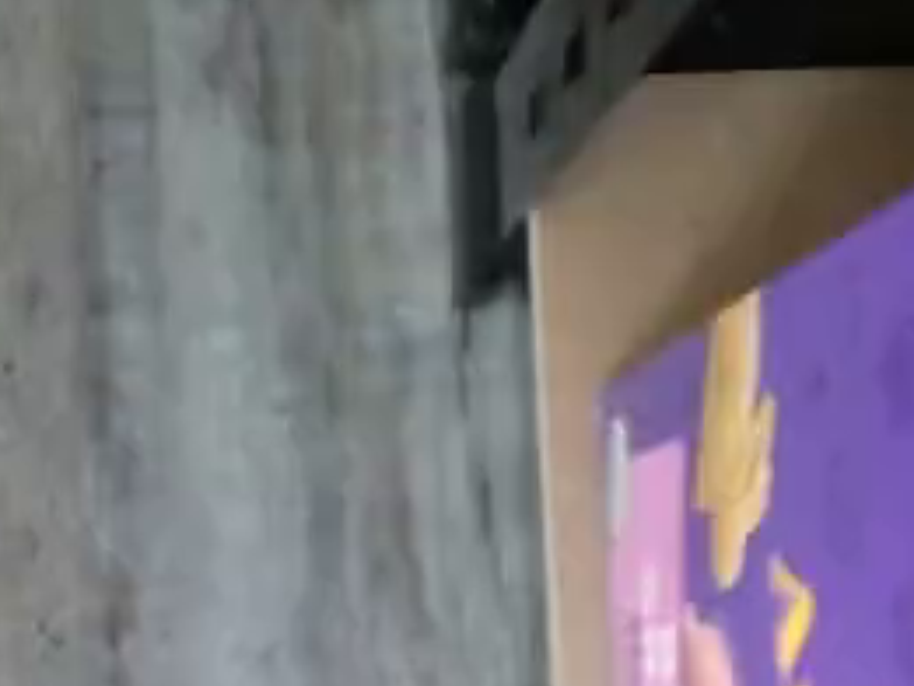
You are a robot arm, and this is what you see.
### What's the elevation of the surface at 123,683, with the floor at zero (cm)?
The surface at 123,683 is 0.0cm above the floor.

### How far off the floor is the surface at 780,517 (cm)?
Measured up from the floor, the surface at 780,517 is at 20.9cm.

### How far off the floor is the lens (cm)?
The lens's height over the floor is 46.0cm.

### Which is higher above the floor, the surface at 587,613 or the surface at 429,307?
Of the surface at 587,613 and the surface at 429,307, the surface at 587,613 is higher.

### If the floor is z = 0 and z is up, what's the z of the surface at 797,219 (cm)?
Measured up from the floor, the surface at 797,219 is at 7.4cm.

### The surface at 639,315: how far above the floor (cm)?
The surface at 639,315 is 7.4cm above the floor.

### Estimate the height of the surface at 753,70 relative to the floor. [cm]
Relative to the floor, the height of the surface at 753,70 is 7.4cm.

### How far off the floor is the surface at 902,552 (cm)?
The surface at 902,552 is 25.2cm above the floor.

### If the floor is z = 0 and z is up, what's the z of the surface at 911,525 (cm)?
The surface at 911,525 is 25.5cm above the floor.

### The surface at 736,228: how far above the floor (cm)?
The surface at 736,228 is 7.4cm above the floor.

